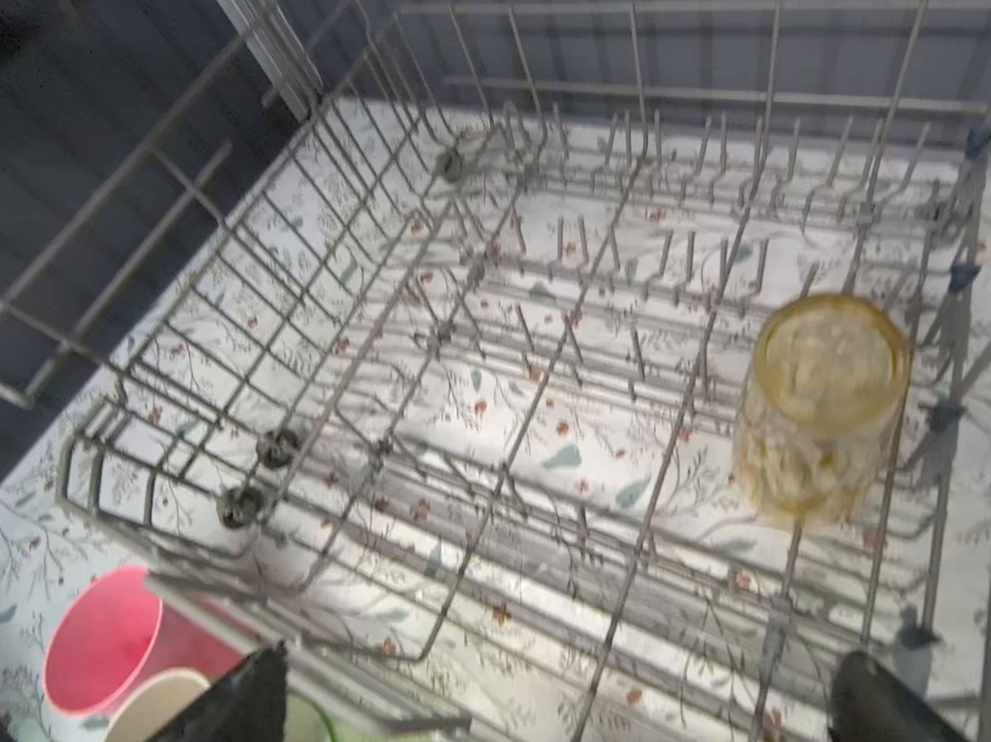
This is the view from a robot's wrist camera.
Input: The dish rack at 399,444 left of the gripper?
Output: Yes
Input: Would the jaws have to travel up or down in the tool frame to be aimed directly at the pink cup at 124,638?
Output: Down
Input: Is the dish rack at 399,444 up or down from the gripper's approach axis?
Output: Down
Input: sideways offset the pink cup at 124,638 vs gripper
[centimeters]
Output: Left: 29.9 centimeters
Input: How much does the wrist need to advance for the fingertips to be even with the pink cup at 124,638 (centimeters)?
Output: 19.3 centimeters
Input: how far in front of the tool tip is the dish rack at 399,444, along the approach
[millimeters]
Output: 324 millimeters
